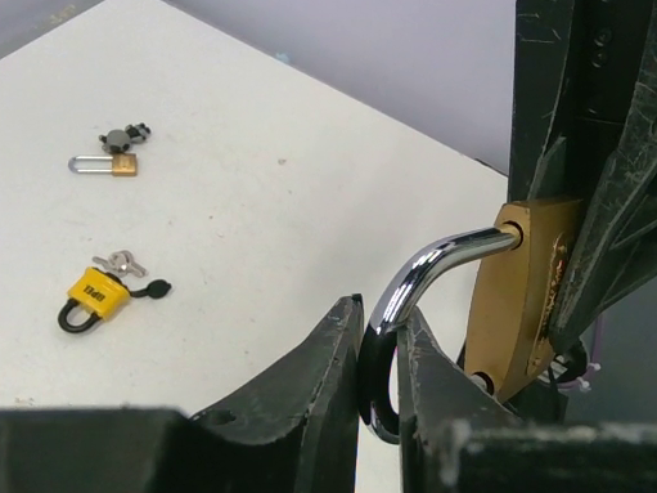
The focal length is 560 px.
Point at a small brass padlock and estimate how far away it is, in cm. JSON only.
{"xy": [124, 160], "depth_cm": 66.9}
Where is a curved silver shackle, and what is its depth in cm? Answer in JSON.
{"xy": [449, 252], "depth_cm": 14.3}
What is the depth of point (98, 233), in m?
0.615
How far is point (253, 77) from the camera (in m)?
0.825
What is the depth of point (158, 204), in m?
0.658
